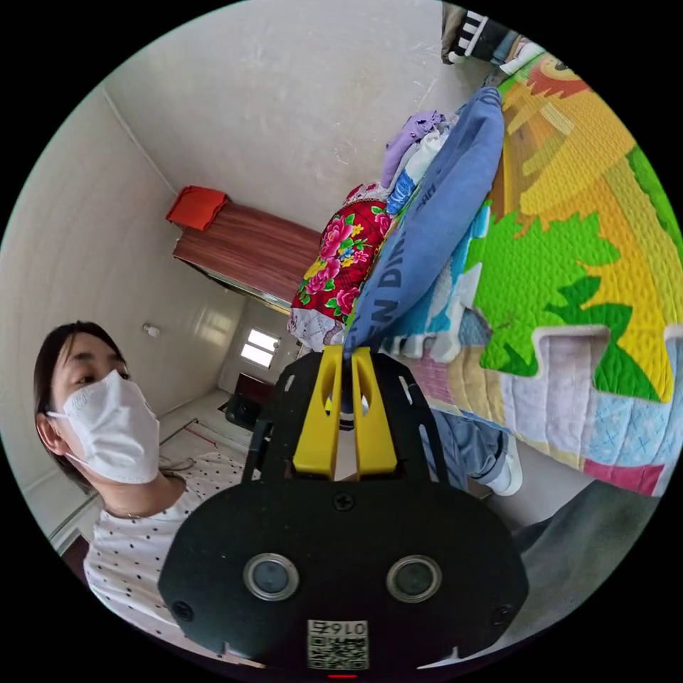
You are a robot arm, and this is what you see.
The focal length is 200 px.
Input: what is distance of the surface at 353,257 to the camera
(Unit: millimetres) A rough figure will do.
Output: ~863 mm
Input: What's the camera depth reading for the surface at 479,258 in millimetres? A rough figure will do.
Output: ~148 mm
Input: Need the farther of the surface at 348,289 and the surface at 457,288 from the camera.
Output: the surface at 348,289
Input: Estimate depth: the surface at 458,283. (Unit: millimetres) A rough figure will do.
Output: ~175 mm
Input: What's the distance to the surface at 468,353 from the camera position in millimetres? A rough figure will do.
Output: ~158 mm
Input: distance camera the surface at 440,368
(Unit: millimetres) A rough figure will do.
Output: ~205 mm
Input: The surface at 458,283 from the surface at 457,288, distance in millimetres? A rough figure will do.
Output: ~6 mm
